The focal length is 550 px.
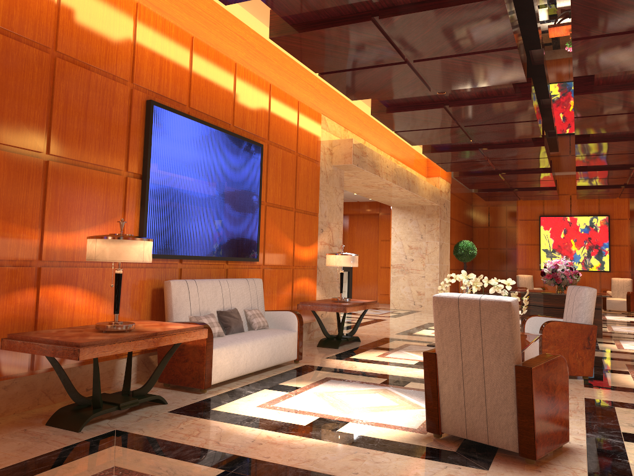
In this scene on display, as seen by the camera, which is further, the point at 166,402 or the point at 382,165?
the point at 382,165

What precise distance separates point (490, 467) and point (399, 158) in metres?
9.59

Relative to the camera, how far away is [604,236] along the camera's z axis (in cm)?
1678

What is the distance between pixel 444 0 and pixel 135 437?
13.3 ft

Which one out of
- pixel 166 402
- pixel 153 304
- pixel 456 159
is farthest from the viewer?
pixel 456 159

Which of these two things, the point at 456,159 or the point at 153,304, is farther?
the point at 456,159

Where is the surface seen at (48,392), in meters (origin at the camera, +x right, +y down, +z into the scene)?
(-2.03, 1.33, 4.15)

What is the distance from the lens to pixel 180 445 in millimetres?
3335

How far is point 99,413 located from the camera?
369 centimetres

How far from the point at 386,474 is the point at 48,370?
2.67 metres

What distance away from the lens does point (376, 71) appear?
613 cm

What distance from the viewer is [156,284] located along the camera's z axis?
5.16m

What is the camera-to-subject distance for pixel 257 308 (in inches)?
242

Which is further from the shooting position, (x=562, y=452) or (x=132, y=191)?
(x=132, y=191)

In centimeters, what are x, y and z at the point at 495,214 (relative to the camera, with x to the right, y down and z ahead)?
(662, -5, 2039)

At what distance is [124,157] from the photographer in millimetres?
4842

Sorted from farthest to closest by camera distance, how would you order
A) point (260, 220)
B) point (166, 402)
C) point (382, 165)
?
1. point (382, 165)
2. point (260, 220)
3. point (166, 402)

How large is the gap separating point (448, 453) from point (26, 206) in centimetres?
332

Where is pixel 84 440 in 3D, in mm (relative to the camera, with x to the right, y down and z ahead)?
(-1435, 1383, 3385)

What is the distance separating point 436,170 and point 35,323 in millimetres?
11824

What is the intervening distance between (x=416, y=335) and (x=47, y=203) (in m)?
6.45

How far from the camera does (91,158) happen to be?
4490mm

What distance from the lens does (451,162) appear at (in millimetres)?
11242
